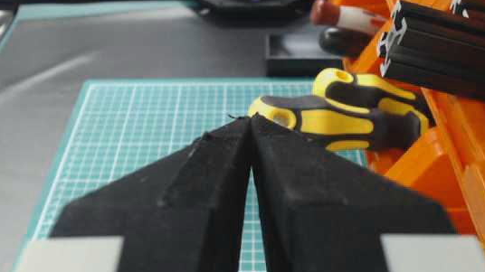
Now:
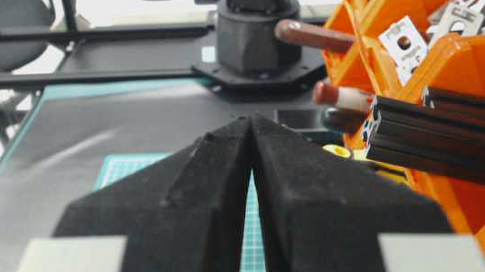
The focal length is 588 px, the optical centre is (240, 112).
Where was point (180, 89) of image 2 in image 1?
[165, 12]
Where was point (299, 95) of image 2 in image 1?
[293, 20]
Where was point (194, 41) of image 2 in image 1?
out of view
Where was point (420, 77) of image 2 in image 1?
out of view
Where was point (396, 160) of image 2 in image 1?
[420, 80]
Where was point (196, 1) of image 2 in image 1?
out of view
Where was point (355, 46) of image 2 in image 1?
out of view
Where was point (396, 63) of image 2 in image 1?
out of view
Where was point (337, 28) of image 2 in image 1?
out of view
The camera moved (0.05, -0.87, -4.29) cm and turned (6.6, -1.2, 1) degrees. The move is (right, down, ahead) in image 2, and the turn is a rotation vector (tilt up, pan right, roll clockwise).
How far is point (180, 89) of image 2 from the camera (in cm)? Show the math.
Match in image 1: (165, 12)
Lens distortion: small
With the camera's turn undone = (165, 12) rotated by (-6.6, 1.2, -1) degrees = (177, 82)
Disparity in y = 82 - 89 = -7 px, too small to triangulate
Estimated depth ≈ 78.2 cm
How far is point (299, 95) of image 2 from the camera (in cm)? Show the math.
Match in image 1: (293, 20)
Lens distortion: small
With the camera's turn undone = (293, 20) rotated by (-6.6, 1.2, -1) degrees = (304, 87)
Disparity in y = 87 - 95 = -8 px, too small to triangulate
Estimated depth ≈ 76.3 cm
